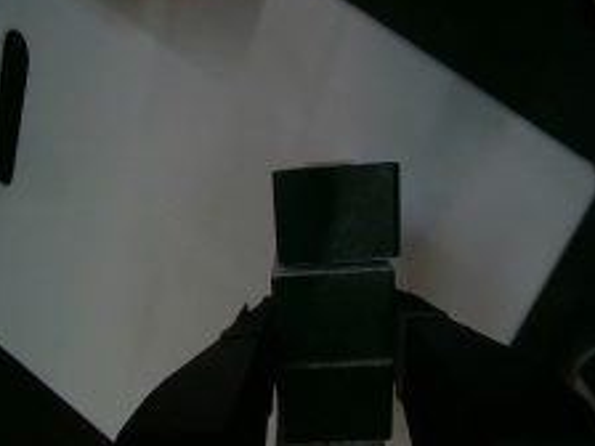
The depth of the white board is 269 mm.
The depth of the sushi roll is 120 mm.
The maximum extent of the sushi roll is roughly 35 mm.
